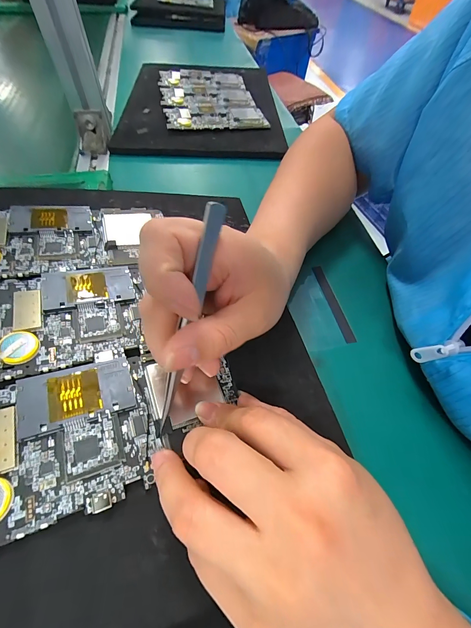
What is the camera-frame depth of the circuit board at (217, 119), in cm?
45.0
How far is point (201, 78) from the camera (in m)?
0.52
